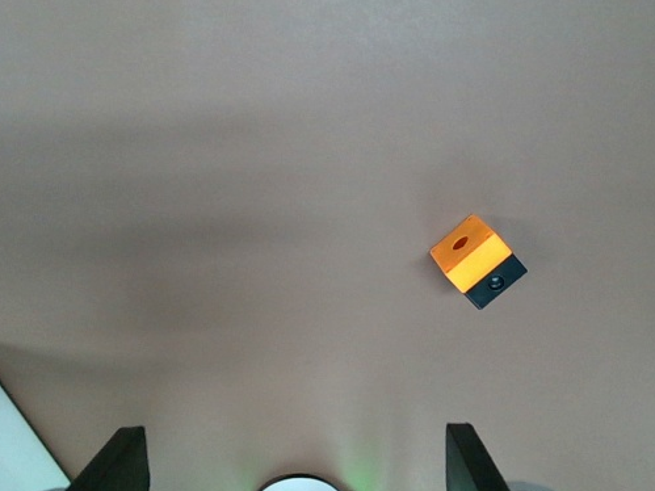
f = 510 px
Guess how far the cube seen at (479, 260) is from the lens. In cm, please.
56.0 centimeters or so.
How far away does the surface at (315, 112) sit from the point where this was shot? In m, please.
0.564 meters or so.
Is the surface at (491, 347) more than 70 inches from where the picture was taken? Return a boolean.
false
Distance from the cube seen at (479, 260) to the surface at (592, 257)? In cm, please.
Close to 19.6 centimeters.
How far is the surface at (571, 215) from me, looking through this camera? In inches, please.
24.7 inches from the camera.
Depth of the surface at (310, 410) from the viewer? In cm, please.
That's 70.6 centimeters.
